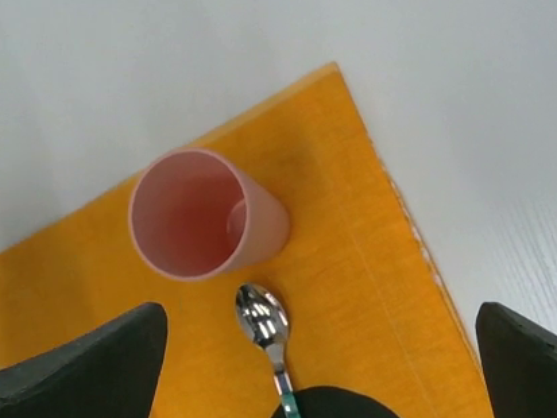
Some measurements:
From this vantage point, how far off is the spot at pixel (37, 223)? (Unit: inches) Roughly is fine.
22 in.

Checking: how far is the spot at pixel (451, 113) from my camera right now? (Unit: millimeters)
427 mm.

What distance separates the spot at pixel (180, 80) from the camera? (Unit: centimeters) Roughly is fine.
51 cm.

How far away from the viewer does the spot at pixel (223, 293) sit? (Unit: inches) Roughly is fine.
19 in.

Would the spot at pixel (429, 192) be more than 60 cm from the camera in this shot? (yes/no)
No.

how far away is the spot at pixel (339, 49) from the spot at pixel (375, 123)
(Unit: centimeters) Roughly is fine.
7 cm.

